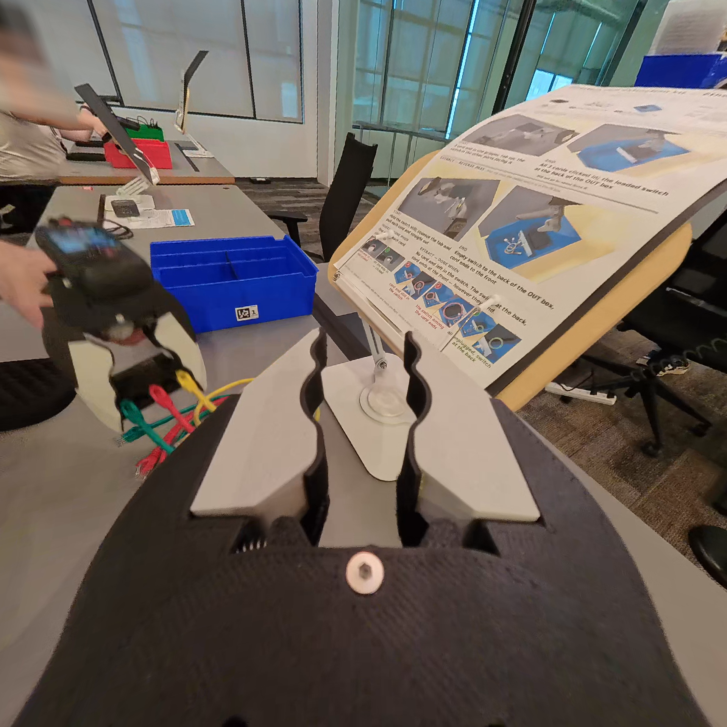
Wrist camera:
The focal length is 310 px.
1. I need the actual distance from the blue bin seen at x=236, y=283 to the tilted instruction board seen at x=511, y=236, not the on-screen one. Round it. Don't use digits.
Forty-three centimetres.
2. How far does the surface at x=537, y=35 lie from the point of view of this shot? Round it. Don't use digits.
Four hundred sixty-seven centimetres.
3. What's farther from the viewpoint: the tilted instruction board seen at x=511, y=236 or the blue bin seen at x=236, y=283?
The blue bin.
